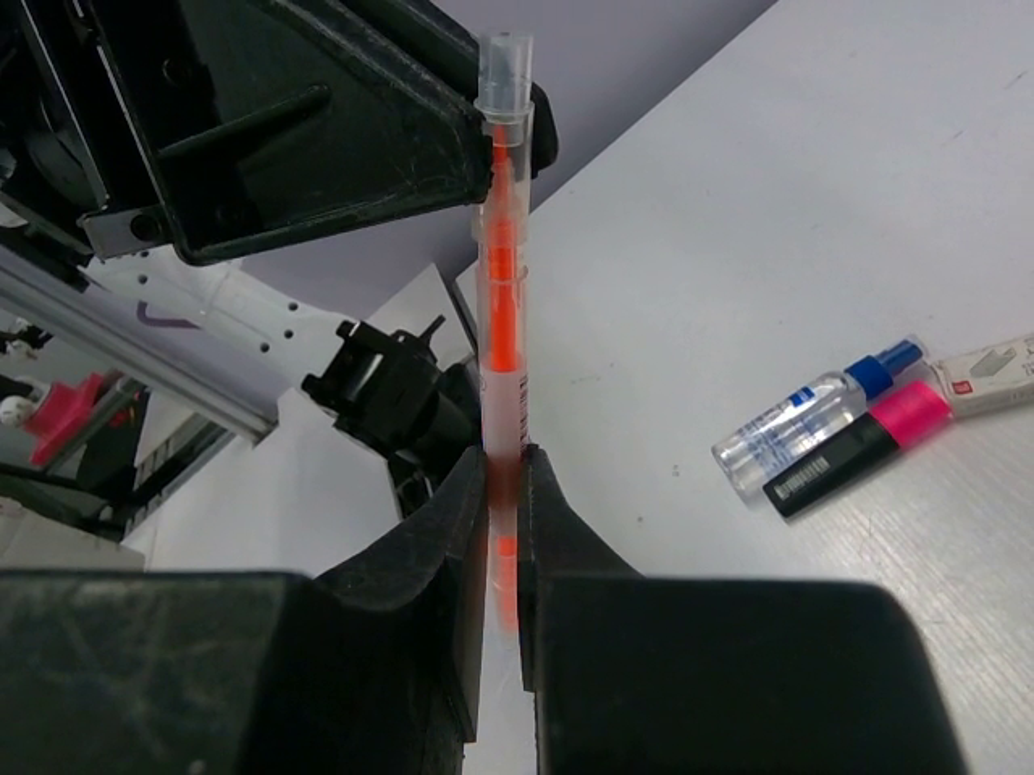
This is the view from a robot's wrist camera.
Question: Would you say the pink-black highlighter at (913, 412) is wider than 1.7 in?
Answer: no

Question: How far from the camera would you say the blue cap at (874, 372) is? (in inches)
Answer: Close to 14.0 in.

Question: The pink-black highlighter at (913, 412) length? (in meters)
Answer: About 0.105 m, I think.

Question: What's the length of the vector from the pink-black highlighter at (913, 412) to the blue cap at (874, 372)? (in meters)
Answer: 0.030 m or so.

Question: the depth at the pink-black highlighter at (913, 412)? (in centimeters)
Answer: About 33.9 cm from the camera.

